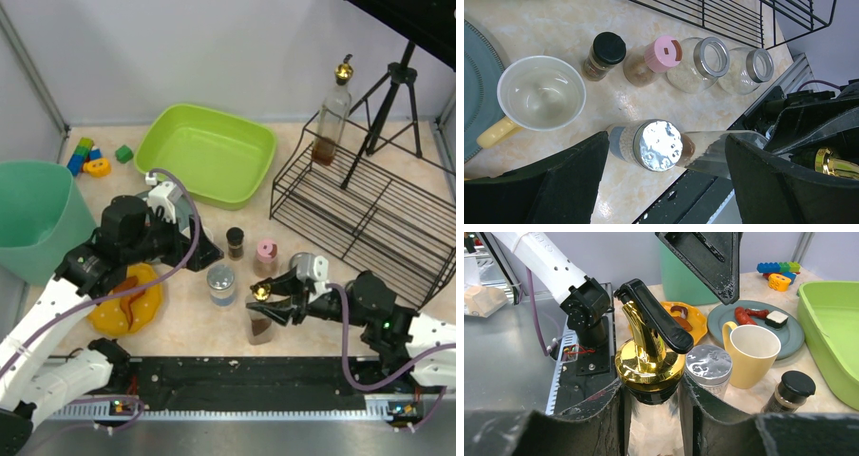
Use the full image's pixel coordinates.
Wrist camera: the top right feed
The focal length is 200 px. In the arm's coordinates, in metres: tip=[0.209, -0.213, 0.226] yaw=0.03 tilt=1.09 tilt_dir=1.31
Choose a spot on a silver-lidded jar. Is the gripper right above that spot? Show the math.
Silver-lidded jar: pixel (657, 145)
Spot straight below the gripper: (629, 139)
Offset right in the image ~ 0.027 m
Offset up in the image ~ -0.007 m
Image right, in the arm's axes = (cos(yaw), sin(yaw)) = (cos(0.03), sin(0.03)) = (1.000, 0.030)
Image up, in the arm's axes = (-sin(yaw), cos(yaw)) = (-0.030, 1.000)
Move = offset right * image right + offset up * image up = 0.027 * (1.000, 0.030) + (-0.007) * (-0.030, 1.000) = (0.027, -0.006) m
Goal = tip + move = (0.209, -0.213) + (0.027, -0.006) = (0.236, -0.219) m
Length of the move = sqrt(0.027**2 + (-0.006)**2) = 0.028 m
Lined up (within 0.02 m)? 0.028 >= 0.02, so no
